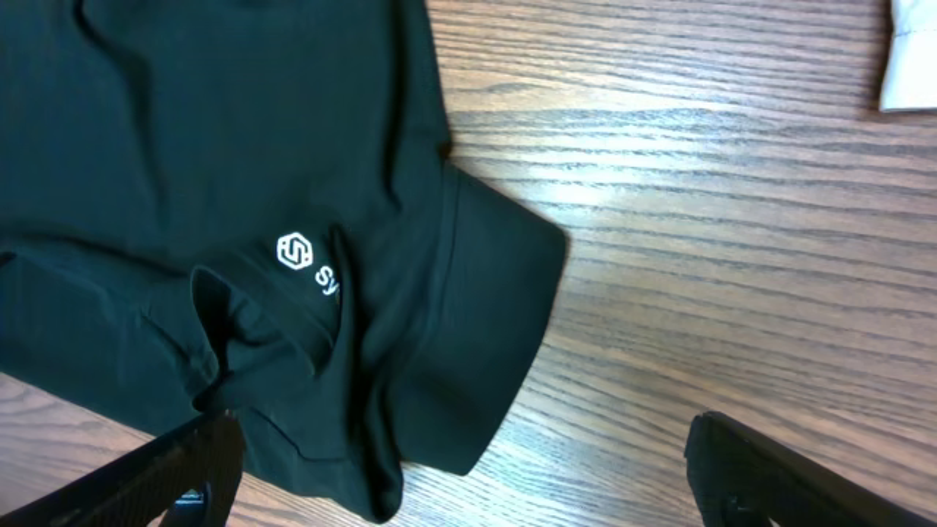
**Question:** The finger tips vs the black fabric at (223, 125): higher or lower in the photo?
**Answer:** lower

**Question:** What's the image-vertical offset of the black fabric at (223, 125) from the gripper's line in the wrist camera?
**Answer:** 2.7 cm up

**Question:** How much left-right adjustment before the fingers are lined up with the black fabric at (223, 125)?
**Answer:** 15.0 cm left

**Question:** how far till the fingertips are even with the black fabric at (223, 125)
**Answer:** about 22.8 cm

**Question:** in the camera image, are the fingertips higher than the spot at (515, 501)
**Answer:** yes

